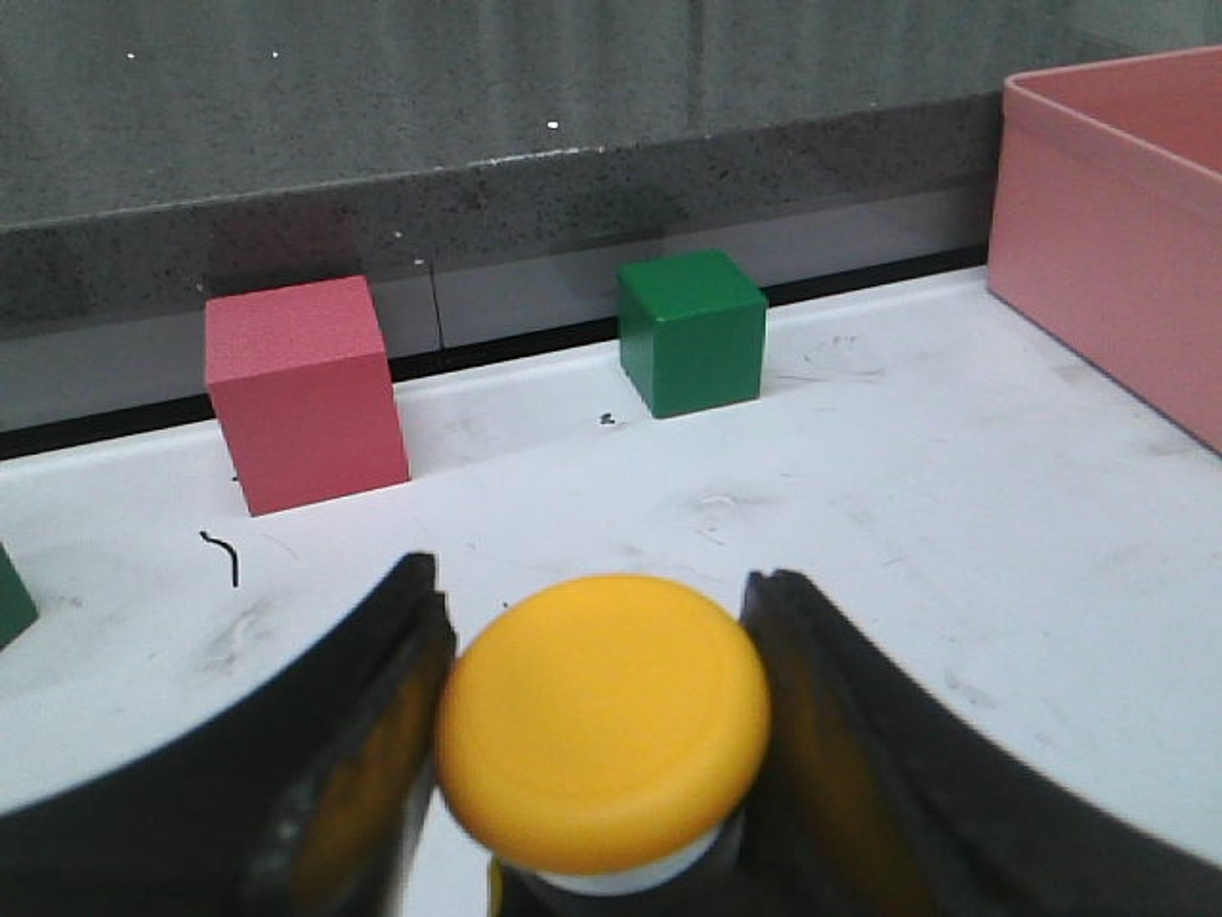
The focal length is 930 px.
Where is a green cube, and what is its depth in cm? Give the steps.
Position in the image: (694, 310)
Edges: (681, 257), (706, 407)
Size in pixels = sqrt((706 - 681)**2 + (407 - 257)**2) = 152 px
Physical size ~ 6.5 cm
Distance from the camera = focal length * physical size / size in pixels = 930 * 6.5 / 152 = 39.8 cm
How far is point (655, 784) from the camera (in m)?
0.09
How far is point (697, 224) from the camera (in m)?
0.42
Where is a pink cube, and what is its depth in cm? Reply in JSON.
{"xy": [298, 373], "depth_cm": 31.9}
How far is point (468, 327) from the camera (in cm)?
42.2
